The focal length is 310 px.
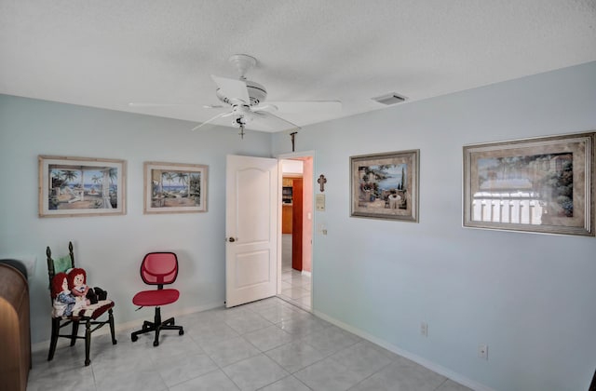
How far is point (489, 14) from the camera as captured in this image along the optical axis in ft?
5.08

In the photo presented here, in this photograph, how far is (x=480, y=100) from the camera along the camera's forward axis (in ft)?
8.36

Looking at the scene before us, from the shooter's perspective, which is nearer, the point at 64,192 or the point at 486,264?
the point at 486,264

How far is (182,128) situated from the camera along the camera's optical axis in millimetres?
3881

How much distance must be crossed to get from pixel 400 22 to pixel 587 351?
8.01 feet

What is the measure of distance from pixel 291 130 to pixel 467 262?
2.74 metres

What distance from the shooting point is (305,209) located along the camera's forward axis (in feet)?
19.5

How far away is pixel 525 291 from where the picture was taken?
232cm

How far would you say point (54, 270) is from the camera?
2918 millimetres

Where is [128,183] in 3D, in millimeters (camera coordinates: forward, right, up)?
(3539, -1934, 133)

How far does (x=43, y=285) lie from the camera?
10.1ft

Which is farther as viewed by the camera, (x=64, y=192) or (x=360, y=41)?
(x=64, y=192)

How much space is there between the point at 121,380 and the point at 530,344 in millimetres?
3245

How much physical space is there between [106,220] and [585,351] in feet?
14.2

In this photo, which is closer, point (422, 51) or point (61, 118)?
point (422, 51)

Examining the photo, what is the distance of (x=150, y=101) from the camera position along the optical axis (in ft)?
10.1

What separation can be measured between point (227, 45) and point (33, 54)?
1.33 metres

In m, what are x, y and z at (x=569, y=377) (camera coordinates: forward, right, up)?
(2.13, 1.87, -1.26)

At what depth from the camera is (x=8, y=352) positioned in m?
2.04

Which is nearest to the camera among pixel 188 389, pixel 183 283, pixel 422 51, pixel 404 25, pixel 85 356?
pixel 404 25

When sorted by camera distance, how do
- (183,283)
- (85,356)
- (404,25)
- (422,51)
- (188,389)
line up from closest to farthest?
1. (404,25)
2. (422,51)
3. (188,389)
4. (85,356)
5. (183,283)

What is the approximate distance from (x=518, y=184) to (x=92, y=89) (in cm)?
362

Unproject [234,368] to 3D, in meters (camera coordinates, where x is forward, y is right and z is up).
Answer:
(2.79, -0.58, -1.56)
